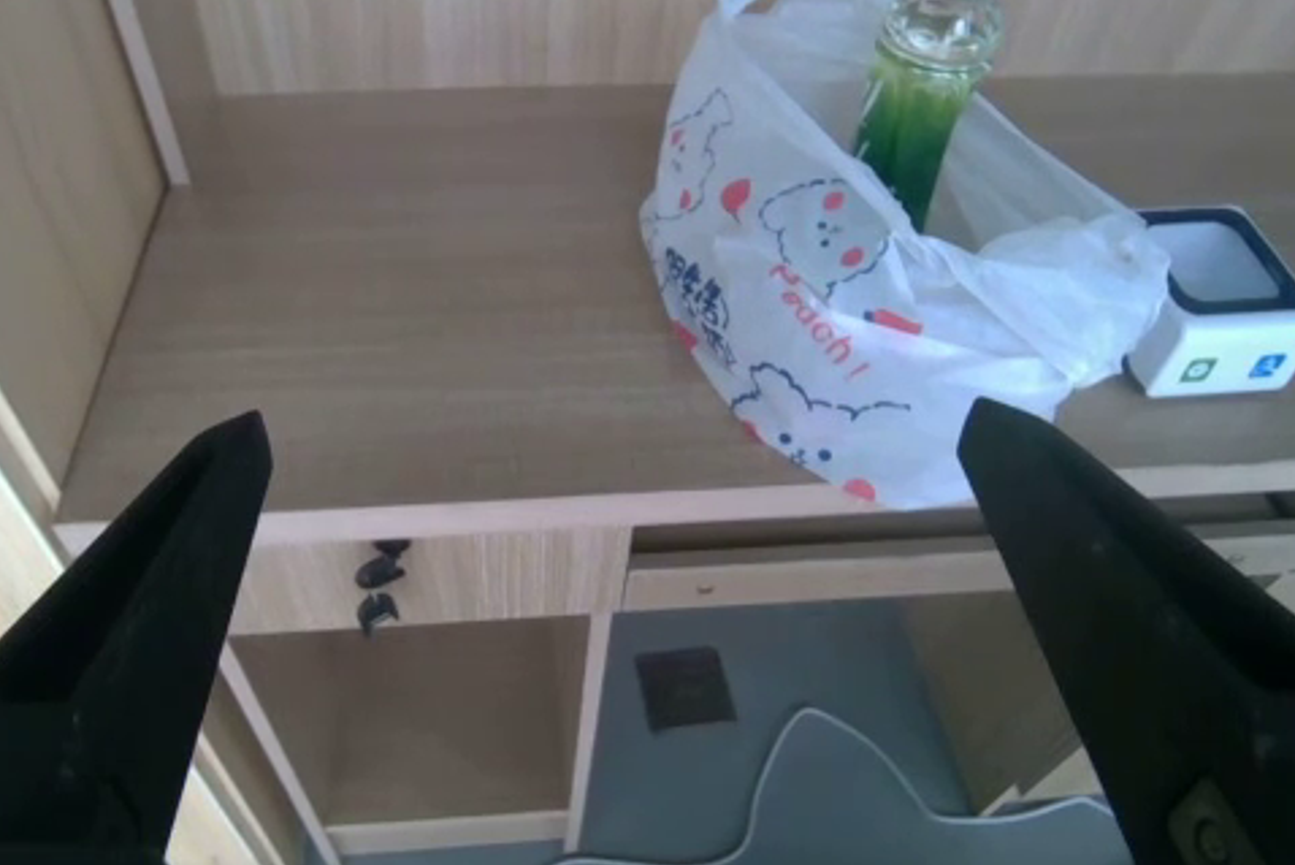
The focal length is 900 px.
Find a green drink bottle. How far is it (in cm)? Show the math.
Pixel: (917, 107)
Endpoints: (872, 66), (965, 104)
Size in pixels = √((965 − 872)² + (104 − 66)²) = 100 px
Real size ≈ 5.6 cm
Distance = focal length × real size ÷ size in pixels = 900 × 5.6 ÷ 100 = 50.4 cm
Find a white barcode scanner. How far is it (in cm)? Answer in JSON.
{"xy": [1220, 296], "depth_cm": 51.1}
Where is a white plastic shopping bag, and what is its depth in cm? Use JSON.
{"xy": [827, 324], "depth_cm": 43.7}
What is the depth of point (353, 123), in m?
0.70
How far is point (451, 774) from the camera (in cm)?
99.2
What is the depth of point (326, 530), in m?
0.49
